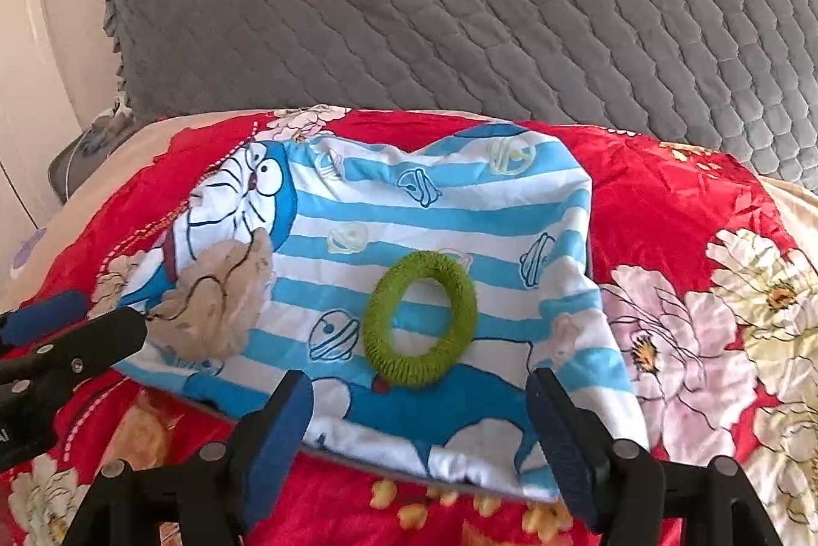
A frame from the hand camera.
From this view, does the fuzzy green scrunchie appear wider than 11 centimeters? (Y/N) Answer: N
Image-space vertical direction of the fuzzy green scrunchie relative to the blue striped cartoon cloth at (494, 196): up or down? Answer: down
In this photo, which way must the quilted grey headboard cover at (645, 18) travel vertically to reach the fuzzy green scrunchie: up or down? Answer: down
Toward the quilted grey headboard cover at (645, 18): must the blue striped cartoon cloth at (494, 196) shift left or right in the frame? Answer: right
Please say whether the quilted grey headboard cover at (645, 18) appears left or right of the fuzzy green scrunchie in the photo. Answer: right
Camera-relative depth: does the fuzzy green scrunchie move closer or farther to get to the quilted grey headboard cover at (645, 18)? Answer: farther
